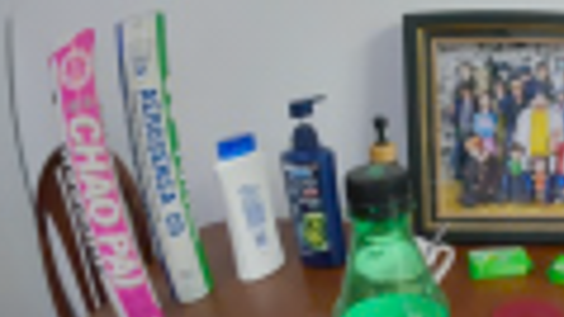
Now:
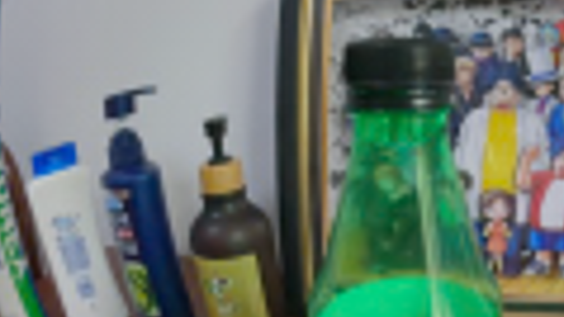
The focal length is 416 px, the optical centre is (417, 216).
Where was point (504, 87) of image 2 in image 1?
[539, 96]
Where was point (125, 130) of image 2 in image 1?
[305, 125]
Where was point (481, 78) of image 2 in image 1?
[526, 91]
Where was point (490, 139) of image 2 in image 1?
[533, 126]
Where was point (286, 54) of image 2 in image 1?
[411, 77]
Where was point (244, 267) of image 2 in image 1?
hidden
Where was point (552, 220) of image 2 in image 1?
out of view
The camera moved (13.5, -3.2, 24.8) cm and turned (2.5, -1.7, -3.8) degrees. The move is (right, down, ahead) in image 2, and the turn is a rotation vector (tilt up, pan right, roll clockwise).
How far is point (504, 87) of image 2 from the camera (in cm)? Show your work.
Match in image 1: (539, 96)
Lens distortion: too large to triangulate
Depth by eye ≈ 33.0 cm
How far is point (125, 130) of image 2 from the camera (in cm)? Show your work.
Match in image 1: (305, 125)
Lens distortion: too large to triangulate
Depth by eye ≈ 29.6 cm
